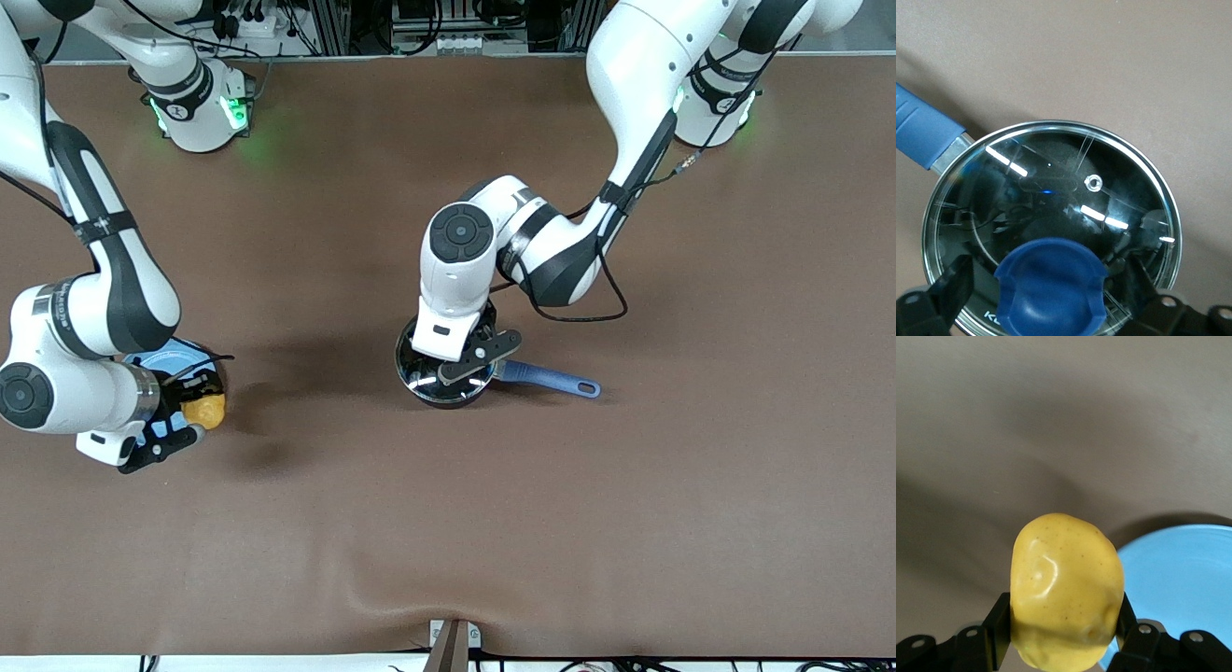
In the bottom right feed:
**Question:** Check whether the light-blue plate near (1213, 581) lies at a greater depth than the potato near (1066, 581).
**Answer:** yep

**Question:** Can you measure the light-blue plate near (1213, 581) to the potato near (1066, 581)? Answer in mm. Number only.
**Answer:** 161

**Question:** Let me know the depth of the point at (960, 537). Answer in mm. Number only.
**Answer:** 280

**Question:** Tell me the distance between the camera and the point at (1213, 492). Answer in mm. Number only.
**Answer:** 204

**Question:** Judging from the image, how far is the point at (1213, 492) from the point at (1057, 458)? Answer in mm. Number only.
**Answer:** 128

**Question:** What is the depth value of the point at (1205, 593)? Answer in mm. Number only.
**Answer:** 225

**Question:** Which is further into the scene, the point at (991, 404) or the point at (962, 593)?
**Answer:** point at (962, 593)

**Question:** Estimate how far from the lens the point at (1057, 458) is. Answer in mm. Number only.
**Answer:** 229

